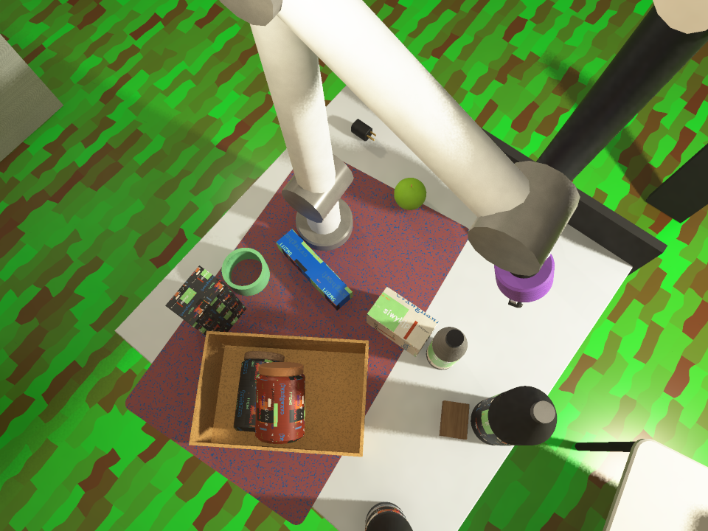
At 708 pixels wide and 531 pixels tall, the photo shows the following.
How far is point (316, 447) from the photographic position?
3.343ft

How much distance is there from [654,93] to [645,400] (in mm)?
1594

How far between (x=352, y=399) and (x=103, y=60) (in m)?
2.165

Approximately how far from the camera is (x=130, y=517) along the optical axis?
1.807 m

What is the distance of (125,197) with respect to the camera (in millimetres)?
2201

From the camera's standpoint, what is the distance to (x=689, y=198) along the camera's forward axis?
1.972 metres

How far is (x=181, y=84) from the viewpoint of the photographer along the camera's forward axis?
2.378 m

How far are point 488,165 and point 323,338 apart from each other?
500 millimetres

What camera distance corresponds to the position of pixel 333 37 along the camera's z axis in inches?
20.91

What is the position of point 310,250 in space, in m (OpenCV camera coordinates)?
(-0.090, -0.032, 1.109)

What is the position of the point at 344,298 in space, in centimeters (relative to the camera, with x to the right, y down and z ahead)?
(-1.9, 6.7, 107.5)

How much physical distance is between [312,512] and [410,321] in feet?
3.613

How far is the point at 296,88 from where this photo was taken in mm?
675

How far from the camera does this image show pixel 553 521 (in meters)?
1.776

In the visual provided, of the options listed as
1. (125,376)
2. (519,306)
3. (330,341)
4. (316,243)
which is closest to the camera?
(519,306)

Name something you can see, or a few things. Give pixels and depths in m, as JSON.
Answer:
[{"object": "charger", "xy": [362, 130], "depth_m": 1.211}]

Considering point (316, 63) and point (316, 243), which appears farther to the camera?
point (316, 243)

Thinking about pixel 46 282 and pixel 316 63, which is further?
pixel 46 282
